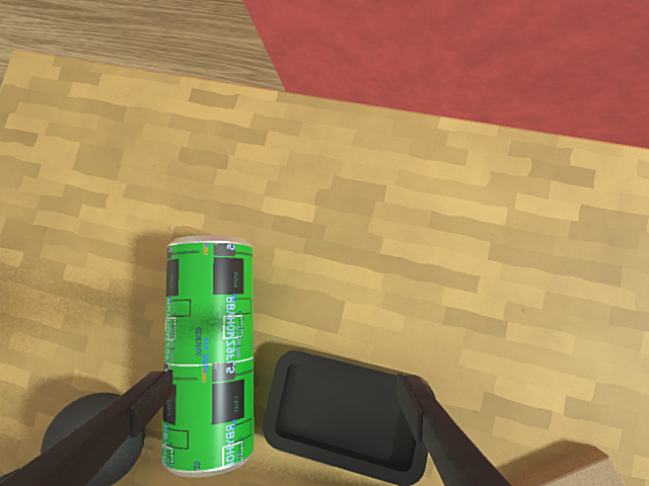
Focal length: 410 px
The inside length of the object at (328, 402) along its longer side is 8.4 centimeters.
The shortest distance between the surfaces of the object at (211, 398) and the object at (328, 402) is 0.5 centimeters.
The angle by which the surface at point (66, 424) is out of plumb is 54 deg.
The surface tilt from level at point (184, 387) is 8 deg.
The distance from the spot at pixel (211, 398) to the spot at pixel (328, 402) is 7.4 centimeters.
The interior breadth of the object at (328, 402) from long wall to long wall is 4.5 centimeters.
